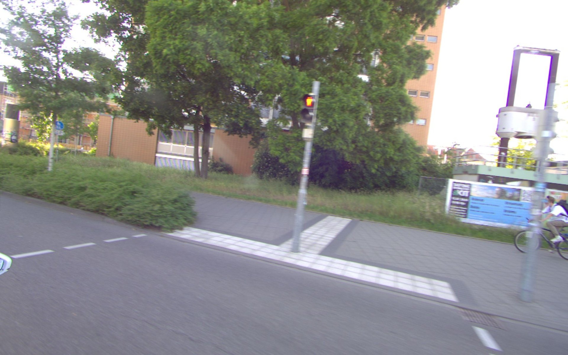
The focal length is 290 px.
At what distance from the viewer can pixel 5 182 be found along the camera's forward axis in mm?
8977

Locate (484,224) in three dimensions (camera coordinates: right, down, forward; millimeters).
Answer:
(8503, 1613, 12460)

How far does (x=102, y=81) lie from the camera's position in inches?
360

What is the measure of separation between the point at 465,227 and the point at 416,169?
13.3 m

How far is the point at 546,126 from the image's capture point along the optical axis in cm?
481

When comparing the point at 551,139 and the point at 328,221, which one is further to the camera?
the point at 328,221

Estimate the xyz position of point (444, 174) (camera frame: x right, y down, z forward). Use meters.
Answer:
(12.09, -0.79, 22.13)

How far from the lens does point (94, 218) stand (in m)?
7.12

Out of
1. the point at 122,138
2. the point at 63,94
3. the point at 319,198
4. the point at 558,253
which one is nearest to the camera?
the point at 558,253

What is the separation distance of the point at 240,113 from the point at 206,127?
6.11 metres

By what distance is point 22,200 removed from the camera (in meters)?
8.35

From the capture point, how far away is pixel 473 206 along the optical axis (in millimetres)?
12536

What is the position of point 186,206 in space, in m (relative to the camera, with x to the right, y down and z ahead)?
(-2.59, 0.52, 7.65)

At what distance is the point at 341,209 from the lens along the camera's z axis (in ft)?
41.3

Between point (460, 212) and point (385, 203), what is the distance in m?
3.45

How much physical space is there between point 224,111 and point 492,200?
11939 millimetres

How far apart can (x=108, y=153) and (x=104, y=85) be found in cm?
2448

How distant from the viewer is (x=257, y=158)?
25.8 m

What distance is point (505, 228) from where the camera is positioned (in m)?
10.6

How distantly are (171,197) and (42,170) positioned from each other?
649 cm

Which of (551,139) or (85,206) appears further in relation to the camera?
(85,206)

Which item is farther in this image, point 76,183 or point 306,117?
point 76,183

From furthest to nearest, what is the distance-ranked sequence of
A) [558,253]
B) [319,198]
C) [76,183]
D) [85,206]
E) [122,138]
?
[122,138] → [319,198] → [558,253] → [76,183] → [85,206]
